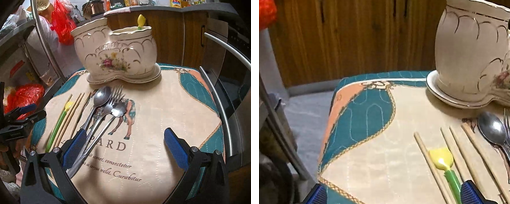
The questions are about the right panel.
Find the distance between the green fork at column 454, row 185 and the camera. 13.9 cm or so.
Determine whether the point at column 474, row 133 is positioned at a distance of less than 36 cm from the camera. Answer yes or no. yes
Given the point at column 266, row 124 and the point at column 429, row 192, return the one farther from the camera. I think the point at column 266, row 124.
closest to cam between the point at column 314, row 59 and the point at column 380, row 148? The point at column 380, row 148 is closer.
How far is the point at column 491, row 174 from me, looking through this camera? Depth: 14.8 cm.
